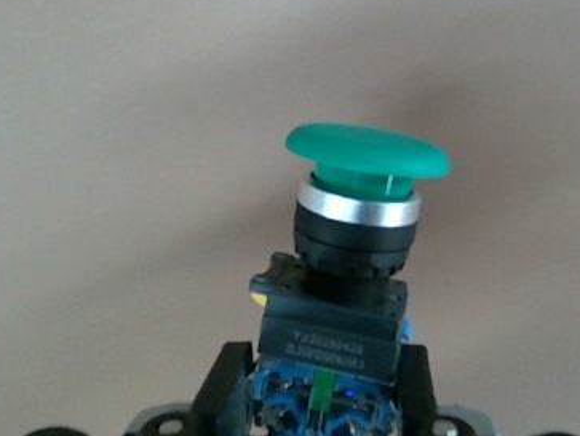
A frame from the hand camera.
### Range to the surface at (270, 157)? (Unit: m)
0.299

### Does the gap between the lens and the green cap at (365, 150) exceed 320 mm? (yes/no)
no

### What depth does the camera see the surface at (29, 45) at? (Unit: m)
0.296

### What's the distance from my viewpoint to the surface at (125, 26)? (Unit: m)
0.286

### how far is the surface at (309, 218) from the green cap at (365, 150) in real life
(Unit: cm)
2.1

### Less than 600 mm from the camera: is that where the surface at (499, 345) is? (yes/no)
yes

